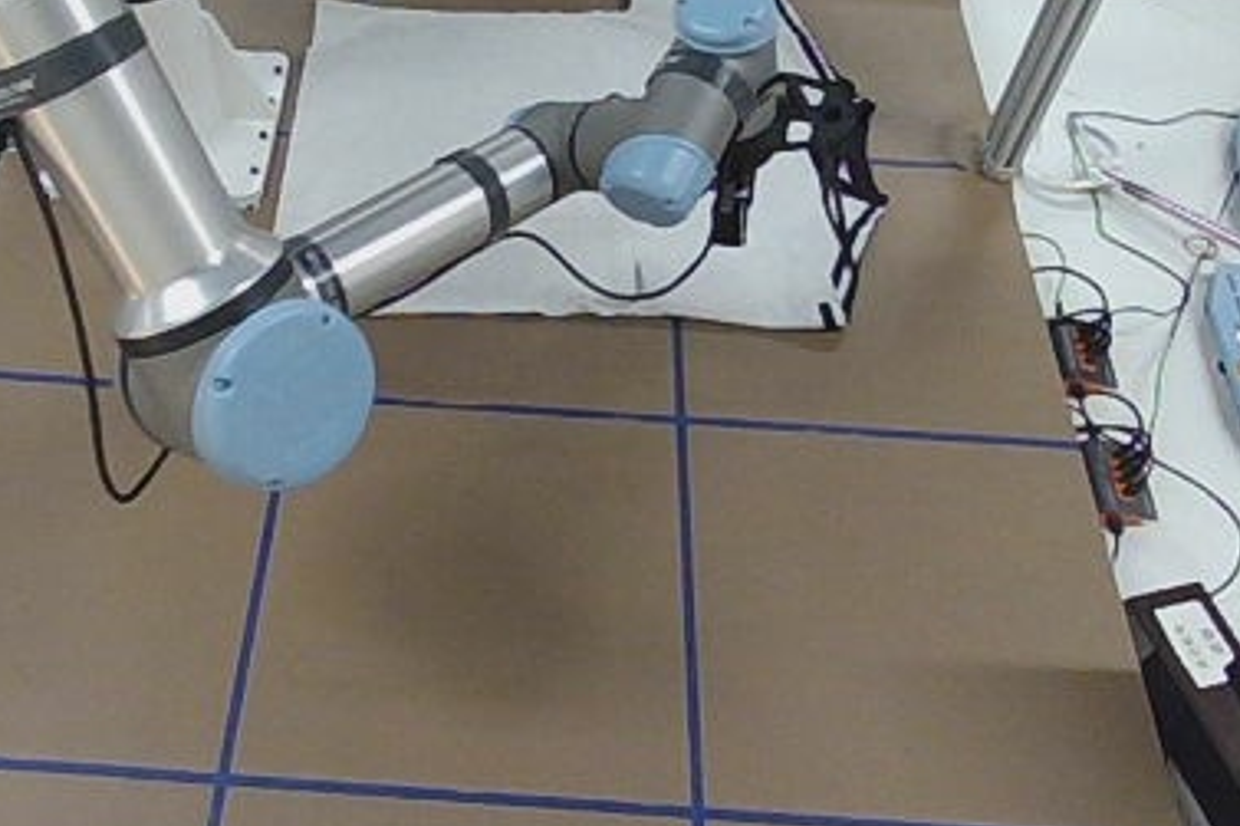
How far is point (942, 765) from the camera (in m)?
1.031
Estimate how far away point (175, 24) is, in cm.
132.2
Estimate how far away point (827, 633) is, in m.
1.099
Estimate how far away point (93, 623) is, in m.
1.104
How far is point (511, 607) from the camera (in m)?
1.114
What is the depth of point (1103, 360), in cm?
138.5
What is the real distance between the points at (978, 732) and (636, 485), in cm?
37.2
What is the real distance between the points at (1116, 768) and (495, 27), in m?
1.123
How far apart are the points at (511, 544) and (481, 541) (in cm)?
2.8
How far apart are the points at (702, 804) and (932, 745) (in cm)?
20.9
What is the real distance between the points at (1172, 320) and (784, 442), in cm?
58.6
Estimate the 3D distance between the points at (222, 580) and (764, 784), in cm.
51.4
